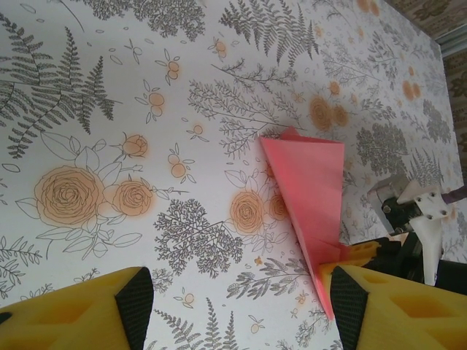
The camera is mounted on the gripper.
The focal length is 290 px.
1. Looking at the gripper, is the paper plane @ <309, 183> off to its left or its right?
right
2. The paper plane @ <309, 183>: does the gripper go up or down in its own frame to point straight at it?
down
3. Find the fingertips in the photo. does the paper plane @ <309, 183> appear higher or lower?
higher
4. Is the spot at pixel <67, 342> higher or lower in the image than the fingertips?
lower
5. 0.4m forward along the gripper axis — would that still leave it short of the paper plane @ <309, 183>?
no
